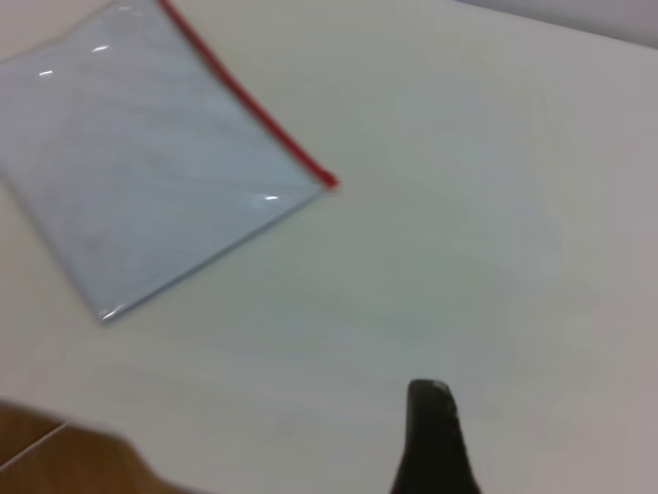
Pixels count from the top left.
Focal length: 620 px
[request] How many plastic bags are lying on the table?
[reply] Just one.
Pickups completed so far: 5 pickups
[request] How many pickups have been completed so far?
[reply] So far, 5 pickups have been completed.
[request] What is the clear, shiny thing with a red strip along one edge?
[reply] It looks like a clear plastic zip bag.
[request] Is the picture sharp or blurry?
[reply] Somewhat blurry.
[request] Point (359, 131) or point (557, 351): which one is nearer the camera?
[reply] point (557, 351)
